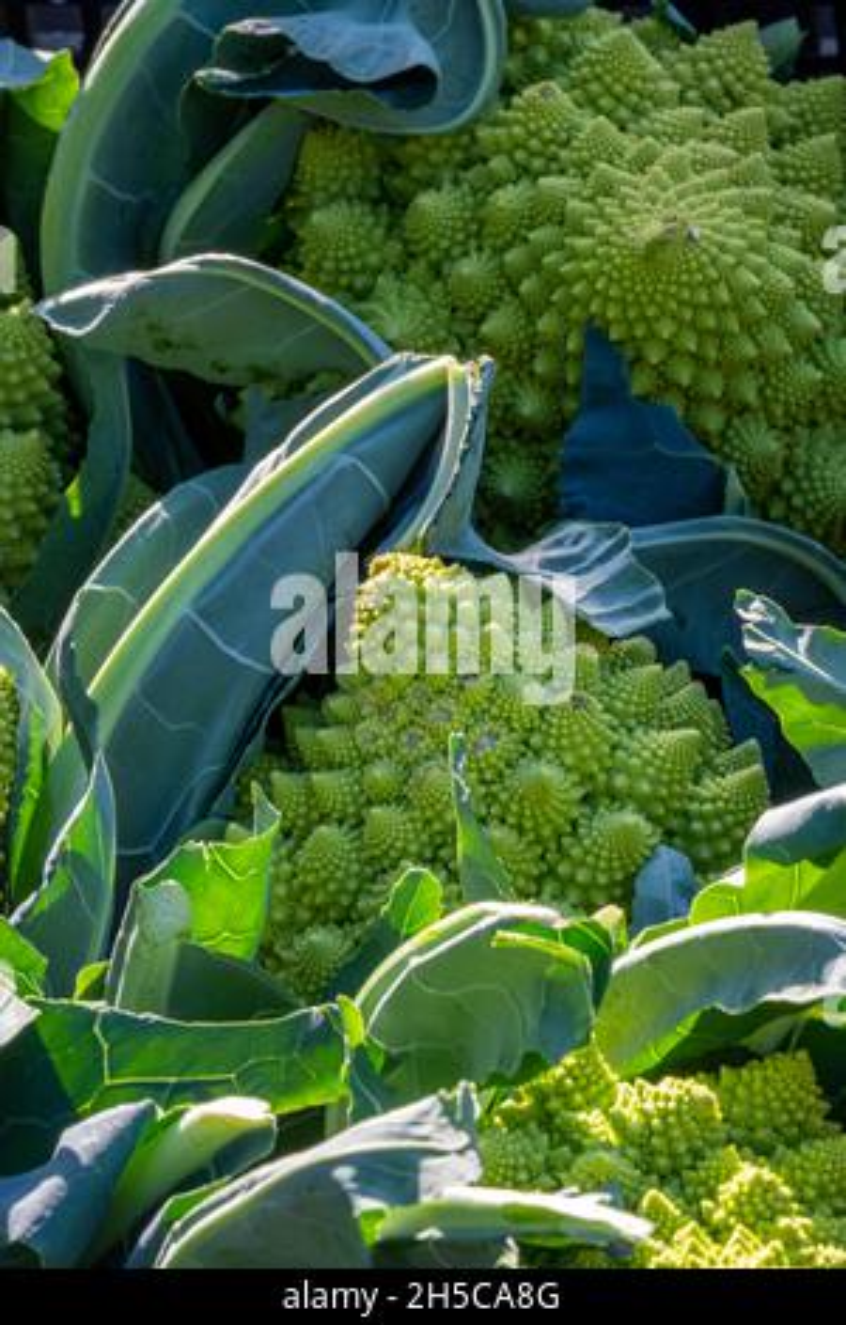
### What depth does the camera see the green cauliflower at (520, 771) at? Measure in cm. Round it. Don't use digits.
One hundred four centimetres

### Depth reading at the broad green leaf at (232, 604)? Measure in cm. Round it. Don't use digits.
One hundred eight centimetres

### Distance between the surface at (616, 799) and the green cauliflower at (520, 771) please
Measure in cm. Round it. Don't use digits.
Three centimetres

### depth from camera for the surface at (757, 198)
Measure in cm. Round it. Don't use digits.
One hundred seventeen centimetres

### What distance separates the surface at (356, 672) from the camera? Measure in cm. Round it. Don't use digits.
One hundred six centimetres

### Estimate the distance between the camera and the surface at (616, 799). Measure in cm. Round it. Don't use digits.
One hundred six centimetres

